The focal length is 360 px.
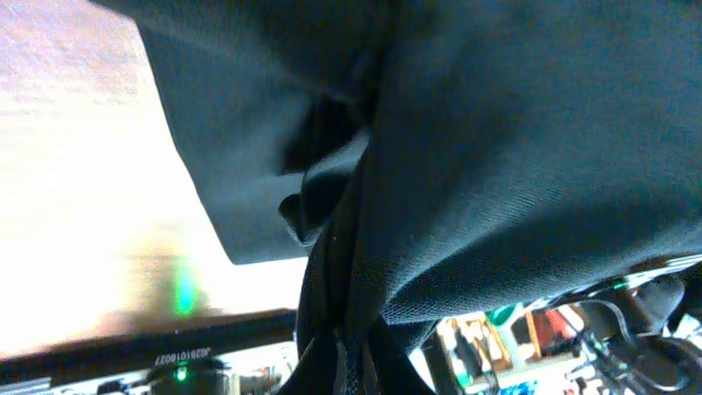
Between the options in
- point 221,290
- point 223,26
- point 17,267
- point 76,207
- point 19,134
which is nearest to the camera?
point 223,26

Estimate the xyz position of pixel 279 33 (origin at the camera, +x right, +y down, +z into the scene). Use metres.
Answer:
(-0.025, -0.056, 0.121)

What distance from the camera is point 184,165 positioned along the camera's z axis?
165mm

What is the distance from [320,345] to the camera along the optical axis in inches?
2.80

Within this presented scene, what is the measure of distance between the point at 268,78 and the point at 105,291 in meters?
0.20

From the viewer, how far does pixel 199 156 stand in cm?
16.1

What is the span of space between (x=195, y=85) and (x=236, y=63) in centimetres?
1.9

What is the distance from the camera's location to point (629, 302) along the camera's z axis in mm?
429

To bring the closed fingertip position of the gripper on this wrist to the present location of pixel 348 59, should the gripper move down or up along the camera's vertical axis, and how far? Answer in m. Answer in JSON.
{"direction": "up", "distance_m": 0.086}

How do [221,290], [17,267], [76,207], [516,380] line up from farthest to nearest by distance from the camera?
[516,380]
[221,290]
[17,267]
[76,207]

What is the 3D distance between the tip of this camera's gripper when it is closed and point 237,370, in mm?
292

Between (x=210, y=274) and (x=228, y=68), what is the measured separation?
0.17m

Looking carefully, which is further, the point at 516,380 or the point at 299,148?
the point at 516,380

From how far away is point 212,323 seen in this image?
0.33 meters

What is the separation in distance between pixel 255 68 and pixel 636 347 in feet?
1.63

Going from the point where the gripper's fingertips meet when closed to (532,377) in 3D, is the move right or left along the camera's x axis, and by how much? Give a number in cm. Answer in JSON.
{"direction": "right", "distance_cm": 93.8}

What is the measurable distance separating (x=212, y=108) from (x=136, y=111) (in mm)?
30

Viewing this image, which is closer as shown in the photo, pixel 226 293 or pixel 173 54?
pixel 173 54

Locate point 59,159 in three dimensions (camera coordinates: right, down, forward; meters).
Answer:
(-0.125, -0.016, 0.149)

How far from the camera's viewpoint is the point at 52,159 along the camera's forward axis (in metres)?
0.15

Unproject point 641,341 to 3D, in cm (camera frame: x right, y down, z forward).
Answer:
(32.6, 16.3, 40.0)

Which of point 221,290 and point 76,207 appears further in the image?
point 221,290

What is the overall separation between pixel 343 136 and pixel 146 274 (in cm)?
17.5

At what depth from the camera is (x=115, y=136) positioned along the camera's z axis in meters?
0.15

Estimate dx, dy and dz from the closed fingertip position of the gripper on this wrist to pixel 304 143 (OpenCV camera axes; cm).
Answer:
(-2.2, -5.9, 7.0)

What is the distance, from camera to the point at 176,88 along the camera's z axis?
13.3 centimetres

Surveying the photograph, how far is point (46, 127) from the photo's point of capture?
0.446 ft
